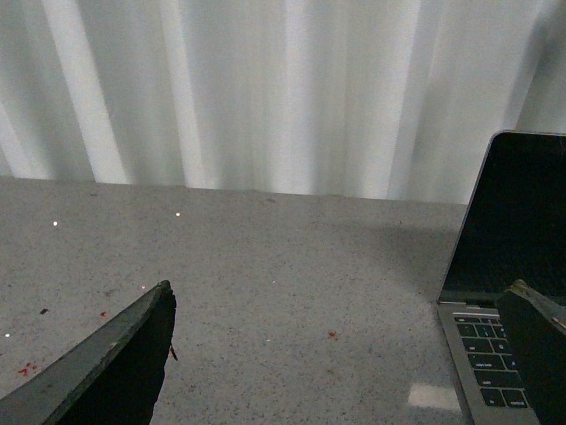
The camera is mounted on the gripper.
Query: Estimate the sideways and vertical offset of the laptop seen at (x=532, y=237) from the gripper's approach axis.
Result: It's 8.3 inches to the right and 5.5 inches down in the gripper's frame.
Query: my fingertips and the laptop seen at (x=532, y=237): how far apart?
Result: Around 13.6 inches, I'd say.
